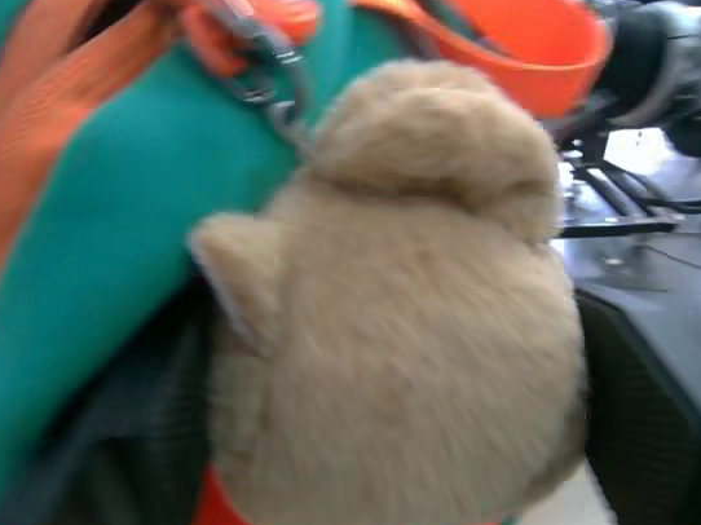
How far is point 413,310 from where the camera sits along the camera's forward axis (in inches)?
2.81

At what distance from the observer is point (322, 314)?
2.79 inches

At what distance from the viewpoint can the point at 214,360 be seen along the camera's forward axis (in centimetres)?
7.3

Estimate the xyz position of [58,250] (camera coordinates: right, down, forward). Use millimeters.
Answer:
(-36, -2, 62)

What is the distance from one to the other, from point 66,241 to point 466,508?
0.066 metres

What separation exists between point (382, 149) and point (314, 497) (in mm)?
51

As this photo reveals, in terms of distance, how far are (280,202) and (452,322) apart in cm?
3.1

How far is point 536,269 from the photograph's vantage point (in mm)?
79

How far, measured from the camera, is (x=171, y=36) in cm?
8.0

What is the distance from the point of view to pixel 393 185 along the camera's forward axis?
7.8 centimetres

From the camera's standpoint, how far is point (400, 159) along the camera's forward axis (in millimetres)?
75

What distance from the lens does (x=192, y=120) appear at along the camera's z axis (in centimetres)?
7.1

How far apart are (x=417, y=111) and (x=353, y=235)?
20 mm

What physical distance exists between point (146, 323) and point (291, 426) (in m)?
0.024

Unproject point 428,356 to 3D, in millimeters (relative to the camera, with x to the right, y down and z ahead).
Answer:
(11, 13, 70)

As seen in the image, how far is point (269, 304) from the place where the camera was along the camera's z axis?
0.070 m

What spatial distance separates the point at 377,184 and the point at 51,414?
0.173 ft

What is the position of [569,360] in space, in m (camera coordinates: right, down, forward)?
(0.033, 0.015, 0.076)
